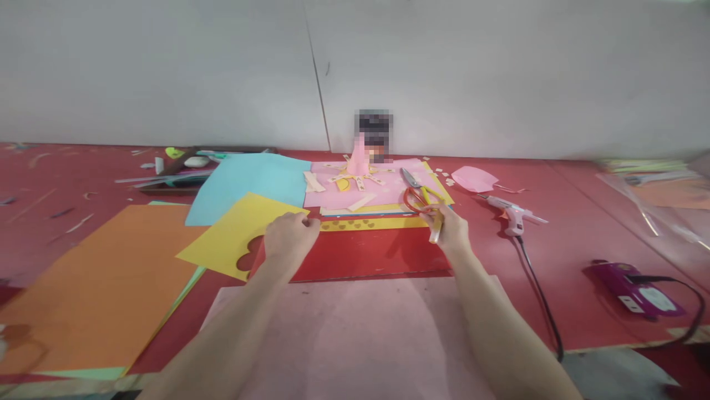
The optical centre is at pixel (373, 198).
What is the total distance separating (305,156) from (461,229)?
47.5cm

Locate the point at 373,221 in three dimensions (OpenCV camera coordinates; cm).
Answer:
(0.0, 6.1, 35.4)

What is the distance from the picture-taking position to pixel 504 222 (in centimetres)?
40.6

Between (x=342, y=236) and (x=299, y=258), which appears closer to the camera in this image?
(x=299, y=258)

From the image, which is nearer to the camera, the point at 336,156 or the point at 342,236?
the point at 342,236

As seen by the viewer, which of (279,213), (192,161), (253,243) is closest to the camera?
(253,243)

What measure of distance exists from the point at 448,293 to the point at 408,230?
149 mm

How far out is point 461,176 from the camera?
0.49 m

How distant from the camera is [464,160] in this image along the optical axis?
587mm

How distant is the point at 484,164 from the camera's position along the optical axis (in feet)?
1.89

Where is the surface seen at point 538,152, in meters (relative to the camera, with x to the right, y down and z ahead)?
(0.570, -0.209, 0.607)

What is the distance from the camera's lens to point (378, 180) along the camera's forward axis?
0.47 meters

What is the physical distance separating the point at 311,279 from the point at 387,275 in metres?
0.12

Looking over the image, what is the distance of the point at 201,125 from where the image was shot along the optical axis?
47.3 cm

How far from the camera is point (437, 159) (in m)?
0.57

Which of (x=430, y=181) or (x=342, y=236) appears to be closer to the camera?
(x=342, y=236)

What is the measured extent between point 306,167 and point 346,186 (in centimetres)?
14.4

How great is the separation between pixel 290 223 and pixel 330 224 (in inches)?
3.09

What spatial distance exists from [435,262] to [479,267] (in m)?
0.07

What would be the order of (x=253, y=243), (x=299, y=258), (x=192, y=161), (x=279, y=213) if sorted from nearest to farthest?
1. (x=299, y=258)
2. (x=253, y=243)
3. (x=279, y=213)
4. (x=192, y=161)

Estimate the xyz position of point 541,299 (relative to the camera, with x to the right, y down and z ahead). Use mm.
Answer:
(278, 222, 291)

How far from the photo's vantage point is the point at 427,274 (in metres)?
0.31

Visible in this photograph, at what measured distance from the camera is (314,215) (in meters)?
0.38
